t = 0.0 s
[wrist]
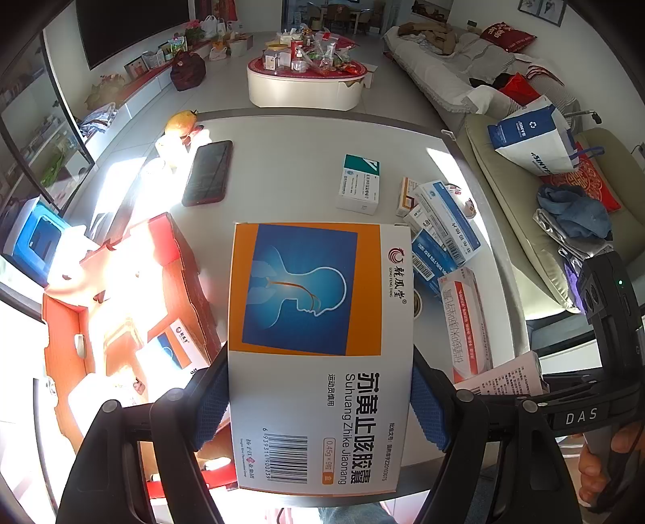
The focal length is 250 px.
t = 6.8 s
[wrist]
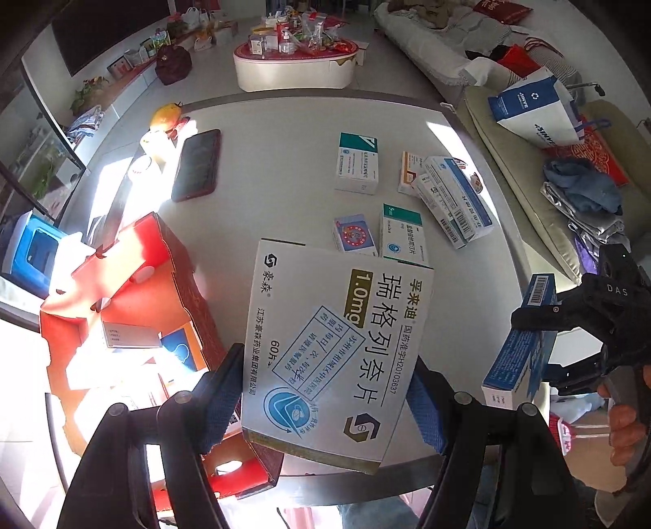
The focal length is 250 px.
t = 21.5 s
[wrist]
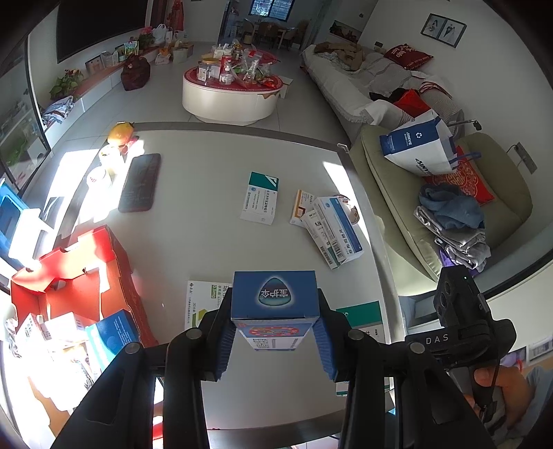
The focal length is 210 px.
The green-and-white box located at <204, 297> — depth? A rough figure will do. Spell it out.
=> Ten inches.
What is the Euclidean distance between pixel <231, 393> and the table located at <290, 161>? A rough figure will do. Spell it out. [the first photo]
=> Thirteen inches.
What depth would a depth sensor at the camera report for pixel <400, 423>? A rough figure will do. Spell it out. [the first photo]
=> Three inches.
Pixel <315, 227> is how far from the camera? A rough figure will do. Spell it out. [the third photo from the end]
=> Four inches.
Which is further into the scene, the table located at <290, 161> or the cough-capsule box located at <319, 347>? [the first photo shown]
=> The table.
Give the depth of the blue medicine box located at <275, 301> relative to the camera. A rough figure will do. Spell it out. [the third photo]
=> Four inches.
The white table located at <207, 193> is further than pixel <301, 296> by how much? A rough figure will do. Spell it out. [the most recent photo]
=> Ten inches.
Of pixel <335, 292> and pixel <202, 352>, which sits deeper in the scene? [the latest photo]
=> Pixel <335, 292>.
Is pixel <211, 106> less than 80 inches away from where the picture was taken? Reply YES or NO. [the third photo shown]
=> YES.
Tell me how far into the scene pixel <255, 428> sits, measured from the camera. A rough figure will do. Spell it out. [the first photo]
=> Three inches.
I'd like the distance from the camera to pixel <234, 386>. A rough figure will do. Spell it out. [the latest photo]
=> Eight inches.
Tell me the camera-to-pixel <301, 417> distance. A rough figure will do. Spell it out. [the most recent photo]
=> Eight inches.
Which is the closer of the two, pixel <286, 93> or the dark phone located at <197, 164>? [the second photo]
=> The dark phone located at <197, 164>.
